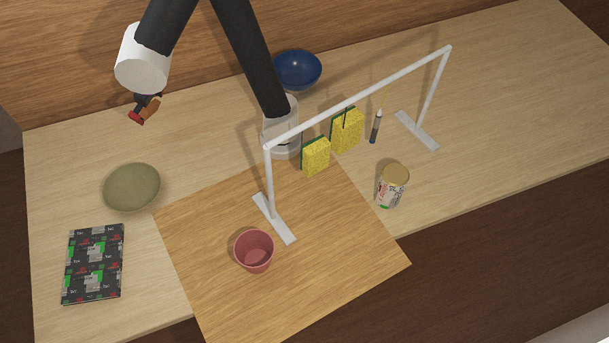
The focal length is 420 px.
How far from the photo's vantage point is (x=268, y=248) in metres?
0.98

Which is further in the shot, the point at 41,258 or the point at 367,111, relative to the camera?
the point at 367,111

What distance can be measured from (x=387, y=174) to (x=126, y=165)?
0.66 metres

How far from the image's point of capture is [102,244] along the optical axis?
3.267 ft

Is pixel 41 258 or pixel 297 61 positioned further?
pixel 297 61

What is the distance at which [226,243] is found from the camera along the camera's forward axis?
40.01 inches

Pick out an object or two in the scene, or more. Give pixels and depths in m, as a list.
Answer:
- bowl (298,69): 1.319 m
- sponge (349,132): 0.952 m
- book (94,265): 0.969 m

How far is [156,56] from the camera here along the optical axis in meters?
0.75

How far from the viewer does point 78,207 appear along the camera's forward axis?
41.77 inches

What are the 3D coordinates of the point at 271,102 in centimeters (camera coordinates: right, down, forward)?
(-7.6, -16.0, 98.4)

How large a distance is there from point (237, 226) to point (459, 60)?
2.911ft

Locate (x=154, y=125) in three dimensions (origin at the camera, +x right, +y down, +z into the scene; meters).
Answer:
(-0.424, -0.130, 1.202)

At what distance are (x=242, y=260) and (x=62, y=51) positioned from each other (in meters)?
0.70

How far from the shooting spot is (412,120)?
3.979 ft

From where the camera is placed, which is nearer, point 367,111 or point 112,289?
point 112,289

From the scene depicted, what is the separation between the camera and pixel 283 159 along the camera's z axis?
114.1cm

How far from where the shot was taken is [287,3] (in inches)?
47.67

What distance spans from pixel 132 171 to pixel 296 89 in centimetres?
50.1
